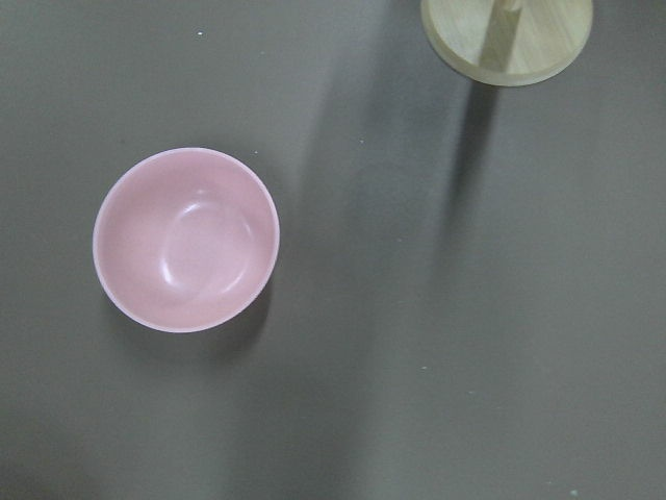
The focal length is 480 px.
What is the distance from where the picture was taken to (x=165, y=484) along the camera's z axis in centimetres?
36.2

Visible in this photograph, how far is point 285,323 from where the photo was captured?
1.262 ft

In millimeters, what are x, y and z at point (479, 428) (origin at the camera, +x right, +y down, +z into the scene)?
(109, 135, 362)

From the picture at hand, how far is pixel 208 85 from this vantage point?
42.9cm

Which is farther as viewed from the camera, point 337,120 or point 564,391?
point 337,120

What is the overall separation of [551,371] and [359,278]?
0.534 ft

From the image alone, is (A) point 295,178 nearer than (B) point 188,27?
Yes

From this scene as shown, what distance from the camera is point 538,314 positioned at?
0.377 m

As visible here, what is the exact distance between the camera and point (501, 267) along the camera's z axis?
38.6 cm

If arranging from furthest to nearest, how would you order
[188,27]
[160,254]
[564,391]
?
[188,27], [160,254], [564,391]

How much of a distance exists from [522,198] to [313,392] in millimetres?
231

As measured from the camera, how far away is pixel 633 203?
0.393m

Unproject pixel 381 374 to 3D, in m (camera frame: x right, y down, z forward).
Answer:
(0.036, 0.097, 0.372)

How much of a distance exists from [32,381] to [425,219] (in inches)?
13.40

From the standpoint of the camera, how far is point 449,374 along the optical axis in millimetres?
371

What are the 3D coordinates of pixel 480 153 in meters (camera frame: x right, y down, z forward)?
(0.123, -0.080, 0.406)

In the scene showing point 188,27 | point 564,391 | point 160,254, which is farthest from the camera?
point 188,27

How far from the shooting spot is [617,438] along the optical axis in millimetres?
357

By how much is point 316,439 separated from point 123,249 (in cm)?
20.8

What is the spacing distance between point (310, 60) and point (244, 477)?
0.349 metres

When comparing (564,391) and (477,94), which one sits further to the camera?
(477,94)

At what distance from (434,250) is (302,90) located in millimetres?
182

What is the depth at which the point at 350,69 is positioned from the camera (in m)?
0.427
